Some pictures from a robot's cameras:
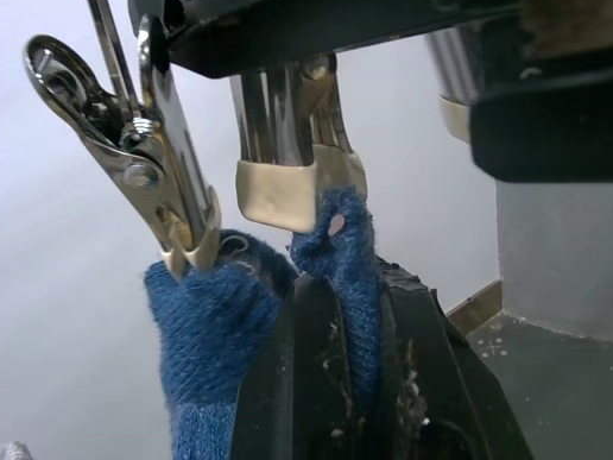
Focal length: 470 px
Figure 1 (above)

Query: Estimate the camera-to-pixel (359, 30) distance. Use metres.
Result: Approx. 0.067m.
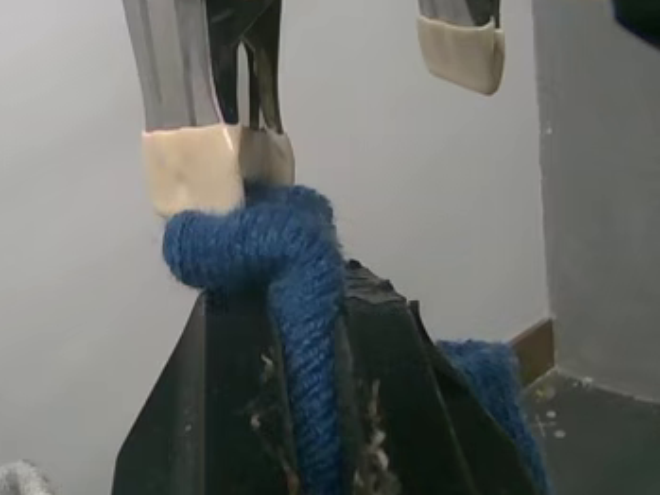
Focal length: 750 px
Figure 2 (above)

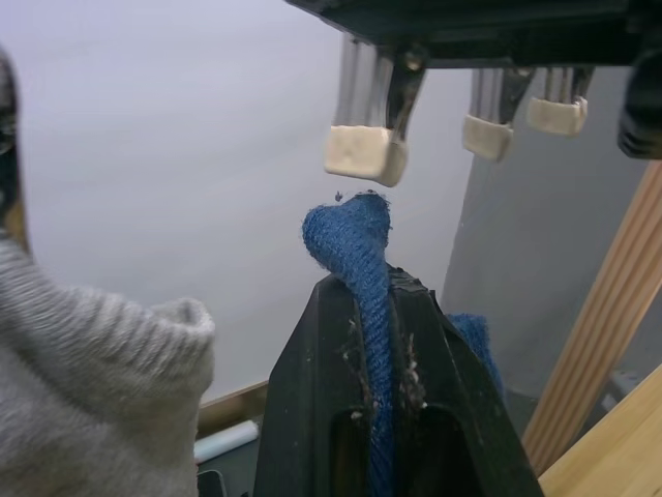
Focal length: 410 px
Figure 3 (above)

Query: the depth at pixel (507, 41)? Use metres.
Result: Approx. 0.088m.
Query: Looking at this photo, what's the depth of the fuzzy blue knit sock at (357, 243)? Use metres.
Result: Approx. 0.082m.
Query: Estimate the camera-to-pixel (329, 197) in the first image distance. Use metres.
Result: Approx. 0.085m.
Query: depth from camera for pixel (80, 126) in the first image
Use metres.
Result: Approx. 0.078m.
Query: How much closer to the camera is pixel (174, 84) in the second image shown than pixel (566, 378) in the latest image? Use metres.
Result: 0.325m.
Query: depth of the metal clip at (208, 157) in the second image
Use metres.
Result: Approx. 0.086m.
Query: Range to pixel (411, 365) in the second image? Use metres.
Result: Approx. 0.072m.
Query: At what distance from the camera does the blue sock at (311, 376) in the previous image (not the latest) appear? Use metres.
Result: Approx. 0.073m.
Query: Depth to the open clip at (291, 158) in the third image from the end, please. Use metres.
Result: Approx. 0.090m.
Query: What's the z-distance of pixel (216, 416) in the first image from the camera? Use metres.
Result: Approx. 0.088m.
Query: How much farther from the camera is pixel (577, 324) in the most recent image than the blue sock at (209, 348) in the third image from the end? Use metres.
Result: 0.299m.
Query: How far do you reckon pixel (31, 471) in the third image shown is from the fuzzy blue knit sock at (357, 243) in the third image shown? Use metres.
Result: Approx. 0.083m.
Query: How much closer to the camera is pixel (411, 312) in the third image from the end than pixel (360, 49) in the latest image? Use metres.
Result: 0.030m.
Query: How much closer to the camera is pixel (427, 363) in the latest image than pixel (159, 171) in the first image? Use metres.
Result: 0.025m.
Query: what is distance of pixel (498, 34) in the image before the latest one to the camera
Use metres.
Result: Approx. 0.149m.
